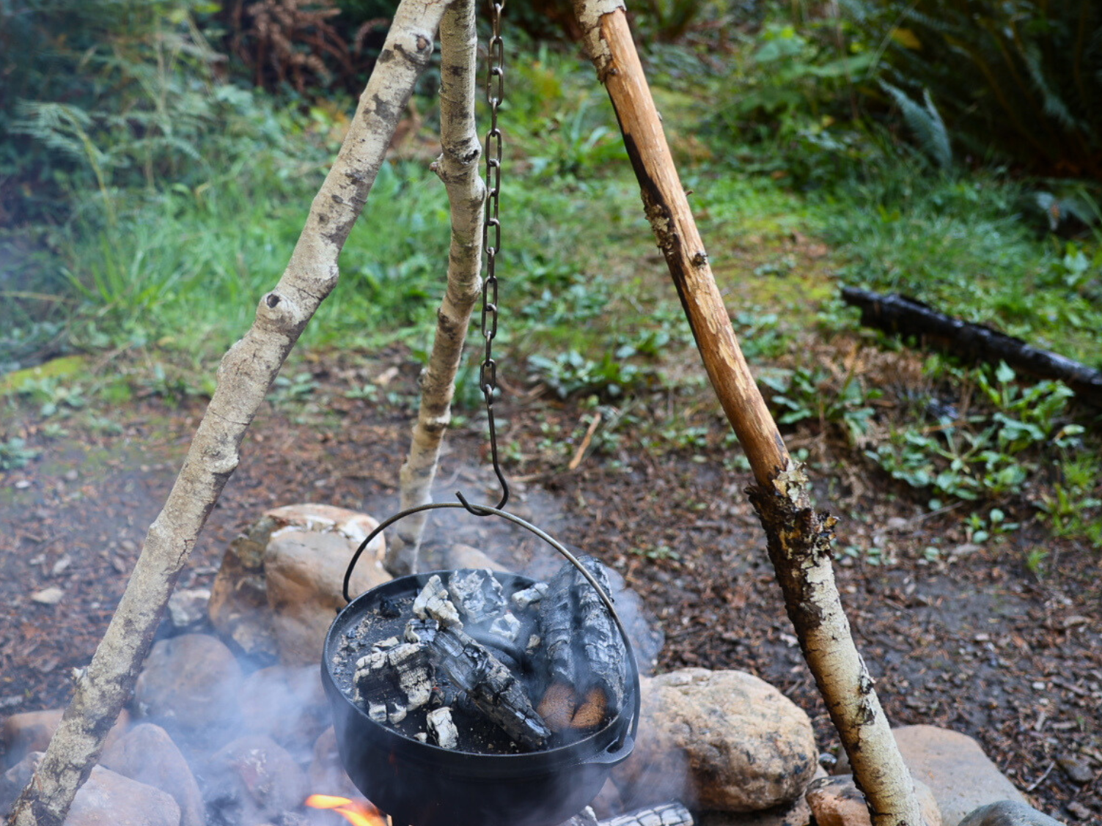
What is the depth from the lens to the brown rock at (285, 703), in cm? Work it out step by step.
Edge pixels: (240, 709), (329, 710)
True span parallel to the image plane ~ 22.3 cm
Span in pixels = sqrt((329 - 240)**2 + (710 - 709)**2) = 89 px
Focal length ~ 990 px
Depth = focal length * true span / span in pixels = 990 * 22.3 / 89 = 248.1 cm
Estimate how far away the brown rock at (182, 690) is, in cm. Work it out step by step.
Edge pixels: (194, 633), (194, 745)
True span parallel to the image plane ~ 28.4 cm
Span in pixels = 745 - 633 = 112 px
Depth = focal length * true span / span in pixels = 990 * 28.4 / 112 = 251.0 cm
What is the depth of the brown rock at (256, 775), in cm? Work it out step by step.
Edge pixels: (206, 776), (306, 776)
True span parallel to the image plane ~ 23.2 cm
Span in pixels = 306 - 206 = 100 px
Depth = focal length * true span / span in pixels = 990 * 23.2 / 100 = 229.7 cm
